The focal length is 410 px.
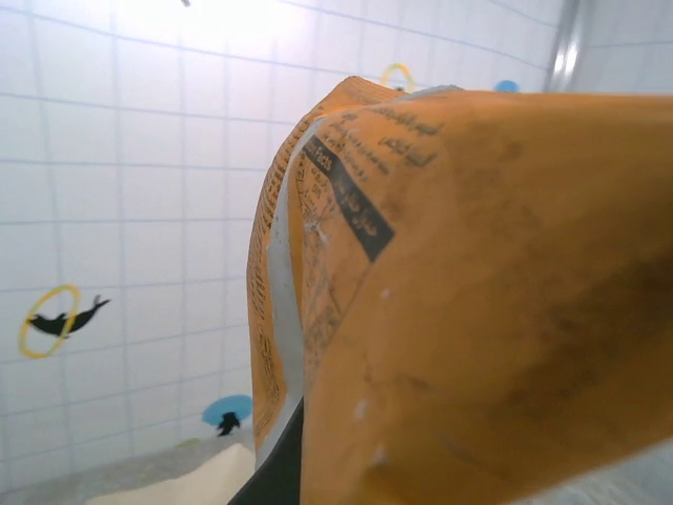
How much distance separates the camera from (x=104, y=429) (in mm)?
613

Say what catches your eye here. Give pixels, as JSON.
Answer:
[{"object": "orange packet", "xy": [473, 295]}]

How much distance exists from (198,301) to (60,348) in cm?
18.7

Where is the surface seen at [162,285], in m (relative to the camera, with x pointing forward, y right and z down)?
(0.587, -0.247, 0.044)

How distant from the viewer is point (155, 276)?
0.577m

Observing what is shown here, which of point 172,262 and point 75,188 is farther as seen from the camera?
point 172,262

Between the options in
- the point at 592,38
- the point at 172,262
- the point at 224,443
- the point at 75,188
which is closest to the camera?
the point at 75,188

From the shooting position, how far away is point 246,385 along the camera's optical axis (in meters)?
0.713

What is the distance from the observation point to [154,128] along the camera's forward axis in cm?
51.8

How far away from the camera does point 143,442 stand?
2.136ft

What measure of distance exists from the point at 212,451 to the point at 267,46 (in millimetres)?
625

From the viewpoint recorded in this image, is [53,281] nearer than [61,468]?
Yes

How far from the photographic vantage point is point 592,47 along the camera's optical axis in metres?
0.747

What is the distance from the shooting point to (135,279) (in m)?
0.565

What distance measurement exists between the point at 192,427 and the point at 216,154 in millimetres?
451

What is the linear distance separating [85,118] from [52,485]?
0.502 m

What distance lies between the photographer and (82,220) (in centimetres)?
51.1

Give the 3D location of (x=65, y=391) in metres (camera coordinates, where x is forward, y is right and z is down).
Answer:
(0.568, -0.376, 0.191)
